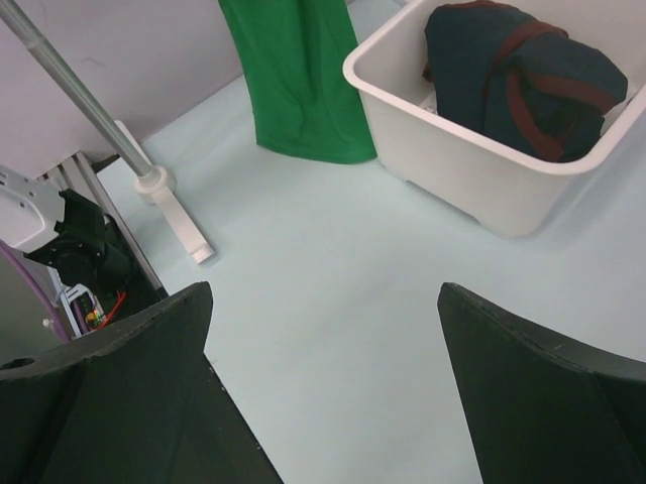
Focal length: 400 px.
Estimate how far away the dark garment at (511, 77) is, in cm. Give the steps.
Real span ~ 22.3 cm
Edges: (426, 37), (603, 120)
Span in pixels = sqrt((603 - 426)**2 + (120 - 37)**2) = 195 px
Depth = focal length * real span / span in pixels = 400 * 22.3 / 195 = 45.7 cm
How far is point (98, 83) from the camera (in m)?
0.670
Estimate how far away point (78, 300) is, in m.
0.554
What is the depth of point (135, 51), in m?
0.676
